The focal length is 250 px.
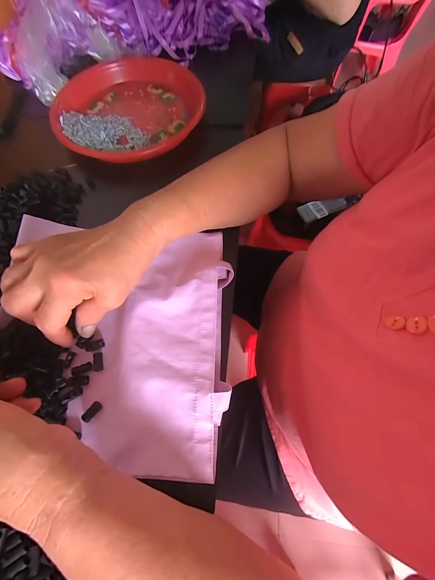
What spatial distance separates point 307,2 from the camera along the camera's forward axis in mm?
732

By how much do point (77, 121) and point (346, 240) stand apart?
0.434 meters

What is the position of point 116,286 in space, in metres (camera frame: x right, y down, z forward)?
(-0.086, -0.003, 0.215)

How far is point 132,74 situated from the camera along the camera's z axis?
0.449 metres

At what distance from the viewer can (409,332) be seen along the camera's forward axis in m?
0.169

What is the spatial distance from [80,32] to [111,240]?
49.0cm

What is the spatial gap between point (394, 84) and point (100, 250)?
0.267 meters

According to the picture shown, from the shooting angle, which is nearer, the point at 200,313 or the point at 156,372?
the point at 156,372

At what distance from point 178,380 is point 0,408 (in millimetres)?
126

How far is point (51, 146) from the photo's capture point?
485mm

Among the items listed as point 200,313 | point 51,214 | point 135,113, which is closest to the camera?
point 200,313

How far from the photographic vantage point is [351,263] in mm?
221

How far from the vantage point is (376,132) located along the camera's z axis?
0.684 feet

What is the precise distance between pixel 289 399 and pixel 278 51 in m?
1.118

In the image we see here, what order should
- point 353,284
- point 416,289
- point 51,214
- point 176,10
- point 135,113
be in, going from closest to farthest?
point 416,289 → point 353,284 → point 51,214 → point 135,113 → point 176,10

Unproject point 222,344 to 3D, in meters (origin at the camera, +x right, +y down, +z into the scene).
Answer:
(0.006, 0.059, 0.276)

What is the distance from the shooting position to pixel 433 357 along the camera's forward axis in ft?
0.496

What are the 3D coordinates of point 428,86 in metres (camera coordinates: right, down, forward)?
(0.146, -0.141, 0.175)

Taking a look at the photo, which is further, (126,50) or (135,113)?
(126,50)

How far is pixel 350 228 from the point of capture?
23.1 centimetres

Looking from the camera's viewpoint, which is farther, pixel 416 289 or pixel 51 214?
pixel 51 214

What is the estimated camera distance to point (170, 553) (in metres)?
0.158

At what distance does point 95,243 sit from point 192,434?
0.608ft
